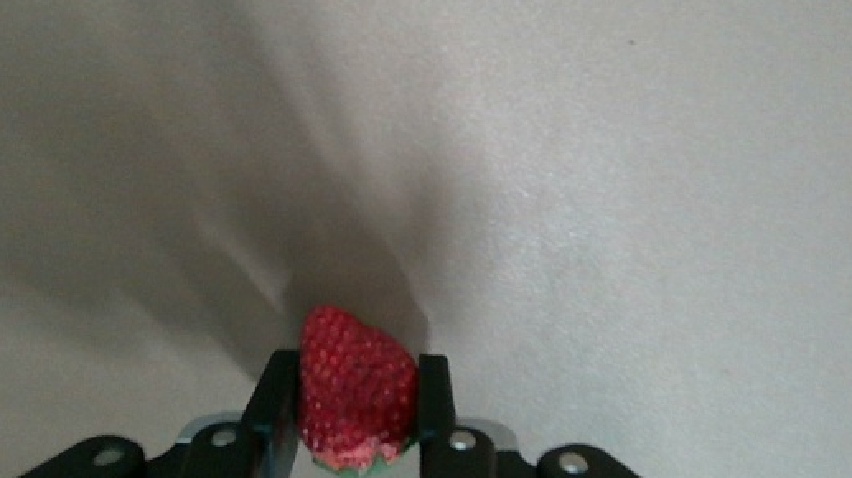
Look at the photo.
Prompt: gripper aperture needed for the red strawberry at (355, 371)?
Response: 2.6 centimetres

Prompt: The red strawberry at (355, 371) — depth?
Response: 14.1 centimetres

